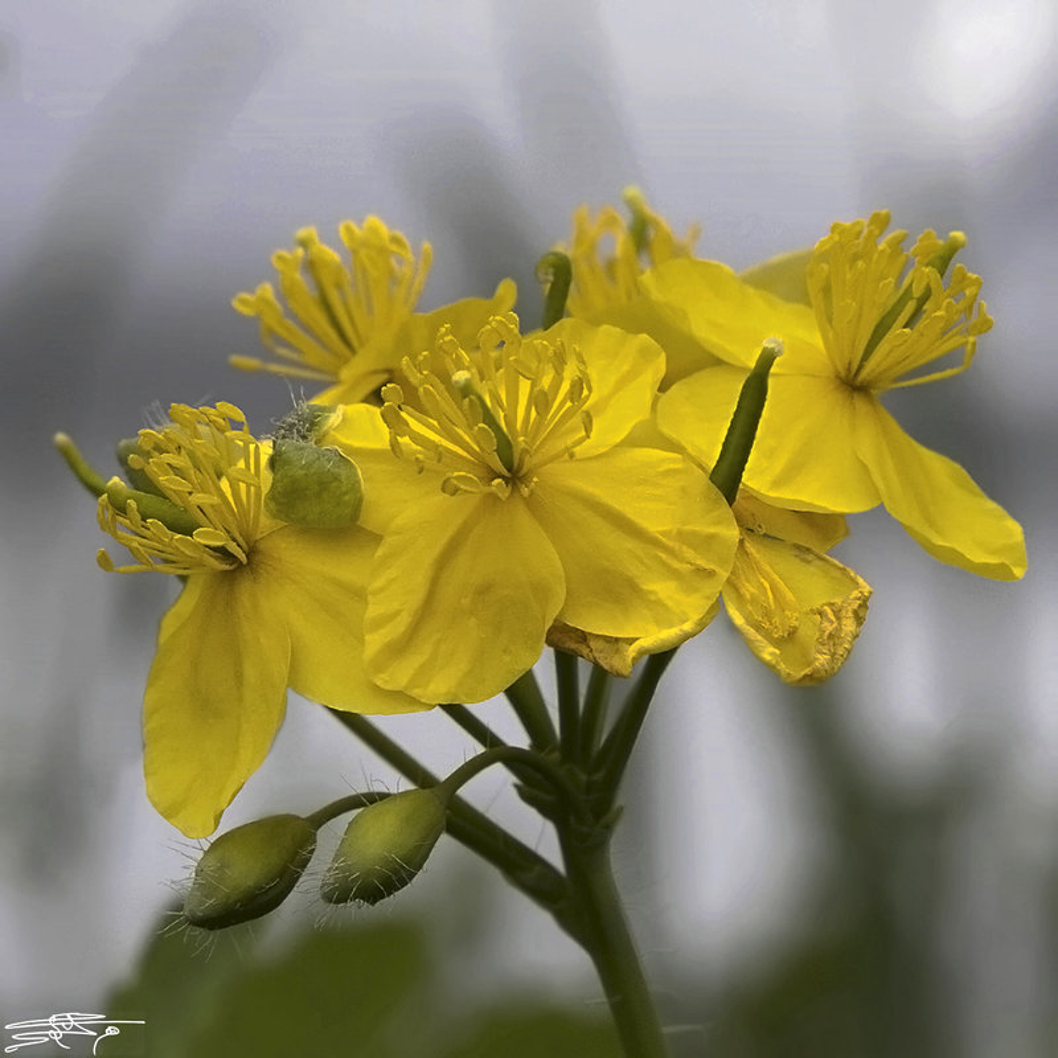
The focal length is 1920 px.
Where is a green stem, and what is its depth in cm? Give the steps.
Pixel: (476, 831)
Endpoints: (328, 709), (579, 931)
Apparent size = sqrt((579 - 328)^2 + (931 - 709)^2) = 335 px
Real size: about 1.3 cm
Distance from the camera = focal length * real size / apparent size = 1920 * 1.3 / 335 = 7.5 cm
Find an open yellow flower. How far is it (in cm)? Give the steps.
Pixel: (234, 614)
Endpoints: (214, 828), (222, 404)
Apparent size = sqrt((222 - 214)^2 + (828 - 404)^2) = 424 px
Real size: about 1.6 cm
Distance from the camera = focal length * real size / apparent size = 1920 * 1.6 / 424 = 7.2 cm
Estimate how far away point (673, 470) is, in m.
0.07
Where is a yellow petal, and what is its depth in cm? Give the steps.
Pixel: (212, 697)
Endpoints: (185, 832), (238, 570)
Apparent size = sqrt((238 - 185)^2 + (832 - 570)^2) = 267 px
Real size: about 1.0 cm
Distance from the camera = focal length * real size / apparent size = 1920 * 1.0 / 267 = 7.2 cm
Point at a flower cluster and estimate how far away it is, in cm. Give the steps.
Pixel: (536, 478)
Endpoints: (106, 564), (972, 352)
Apparent size = sqrt((972 - 106)^2 + (564 - 352)^2) = 892 px
Real size: about 3.4 cm
Distance from the camera = focal length * real size / apparent size = 1920 * 3.4 / 892 = 7.3 cm
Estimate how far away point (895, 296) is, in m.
0.08
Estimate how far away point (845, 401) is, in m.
0.08
